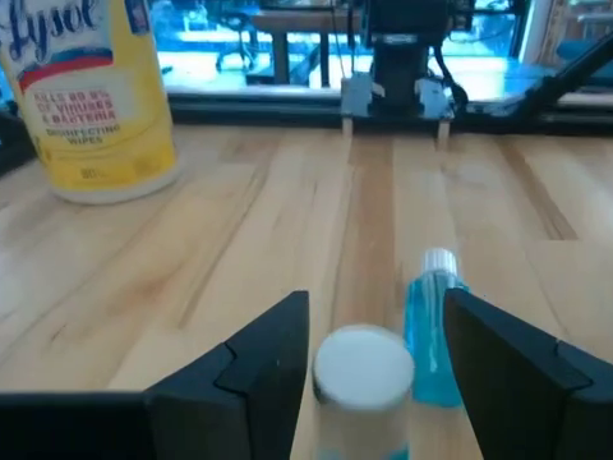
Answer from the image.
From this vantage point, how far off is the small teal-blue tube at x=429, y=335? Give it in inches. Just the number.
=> 7
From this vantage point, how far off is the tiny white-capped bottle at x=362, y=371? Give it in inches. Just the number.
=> 3
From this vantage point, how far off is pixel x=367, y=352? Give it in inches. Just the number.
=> 4
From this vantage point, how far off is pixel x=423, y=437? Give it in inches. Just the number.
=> 6
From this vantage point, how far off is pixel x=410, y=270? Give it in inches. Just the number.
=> 10
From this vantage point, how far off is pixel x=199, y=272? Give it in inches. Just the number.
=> 10
